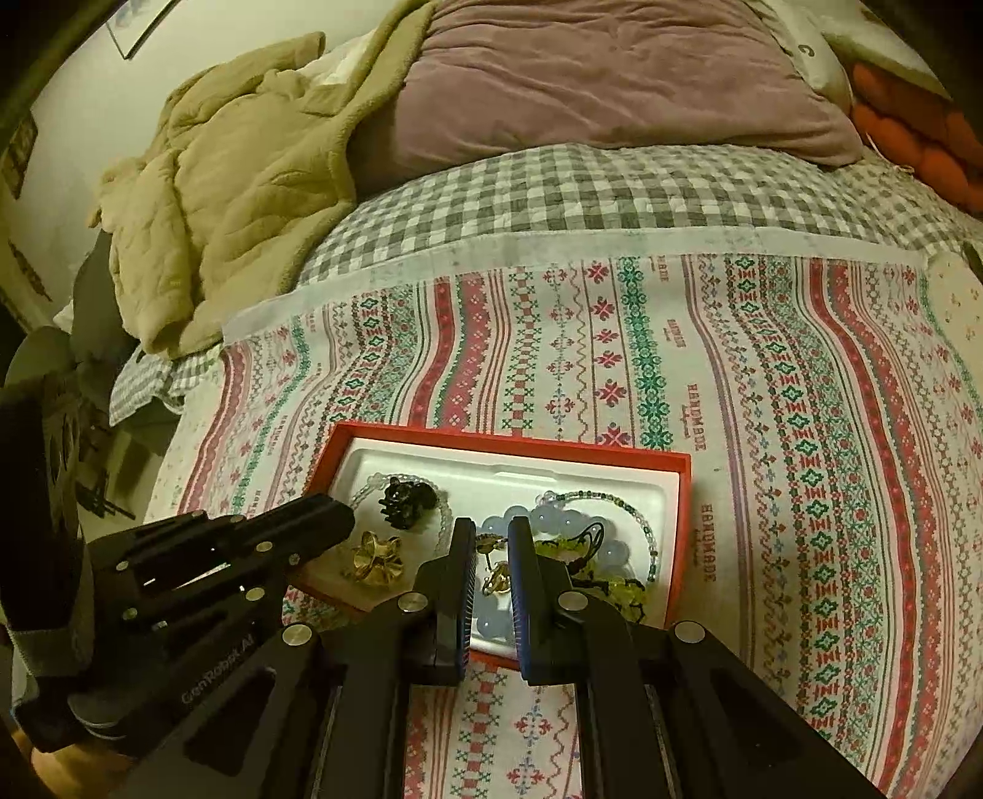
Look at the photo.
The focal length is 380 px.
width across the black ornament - 2 cm
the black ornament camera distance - 17 cm
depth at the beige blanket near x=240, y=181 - 45 cm
